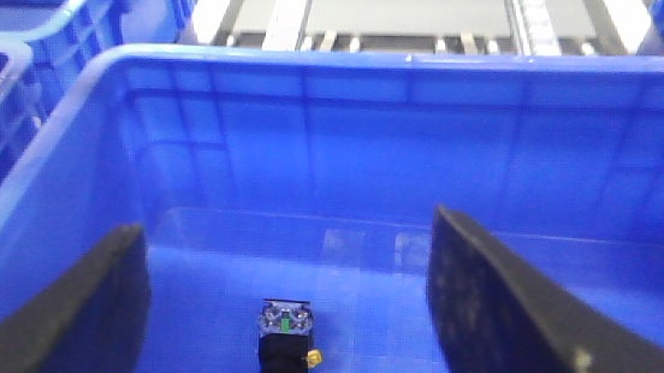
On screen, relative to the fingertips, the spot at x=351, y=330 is lower.
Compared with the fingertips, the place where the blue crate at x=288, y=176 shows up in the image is higher.
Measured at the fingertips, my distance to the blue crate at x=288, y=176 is 33.2 centimetres.
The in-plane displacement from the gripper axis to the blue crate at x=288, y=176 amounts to 0.7 centimetres to the right and 14.1 centimetres down.
